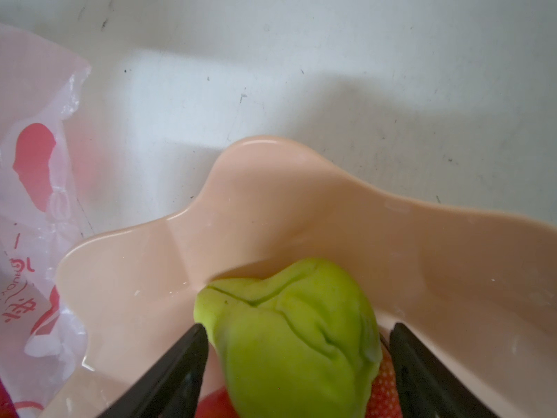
> Viewing this image upside down (turned, not mirrored), which side of the strawberry seen at (386,391) is the green pear seen at (300,326) on, left or right?
Right
> If the gripper were lined up over the strawberry seen at (386,391) but meant to reach the green pear seen at (300,326), which way should it shift in the image, left or right?
Left
> If you convert top-origin pixel y to y-up coordinates using y' = height - y, which has the smaller y', the strawberry seen at (386,391) or the green pear seen at (300,326)?
The strawberry
